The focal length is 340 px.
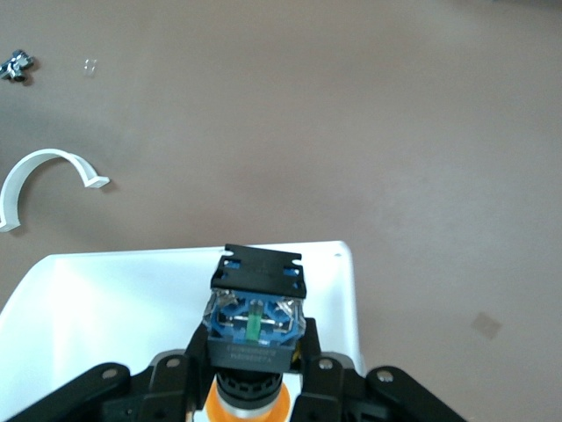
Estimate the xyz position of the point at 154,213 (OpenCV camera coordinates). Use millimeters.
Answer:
(-195, 1, 512)

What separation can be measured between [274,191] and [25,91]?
462mm

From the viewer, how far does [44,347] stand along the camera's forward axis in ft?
0.939

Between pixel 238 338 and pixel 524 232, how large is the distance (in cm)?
44.2

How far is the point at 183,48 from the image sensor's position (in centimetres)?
52.6

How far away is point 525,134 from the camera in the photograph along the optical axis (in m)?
0.436

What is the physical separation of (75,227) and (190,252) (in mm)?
359

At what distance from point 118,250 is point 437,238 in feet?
1.514

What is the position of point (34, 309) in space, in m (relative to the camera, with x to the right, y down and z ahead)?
(-0.208, 0.081, 0.282)

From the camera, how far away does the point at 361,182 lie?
46.6cm

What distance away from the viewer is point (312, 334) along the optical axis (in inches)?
5.52

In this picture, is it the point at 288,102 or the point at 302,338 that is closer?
the point at 302,338

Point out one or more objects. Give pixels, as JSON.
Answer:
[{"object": "yellow button", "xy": [249, 411]}]

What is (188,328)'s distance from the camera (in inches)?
11.76

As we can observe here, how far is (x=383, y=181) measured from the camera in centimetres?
46.1

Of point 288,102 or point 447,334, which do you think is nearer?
point 447,334

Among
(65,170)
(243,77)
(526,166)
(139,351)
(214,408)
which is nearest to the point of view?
(214,408)

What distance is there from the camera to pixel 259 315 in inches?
4.97
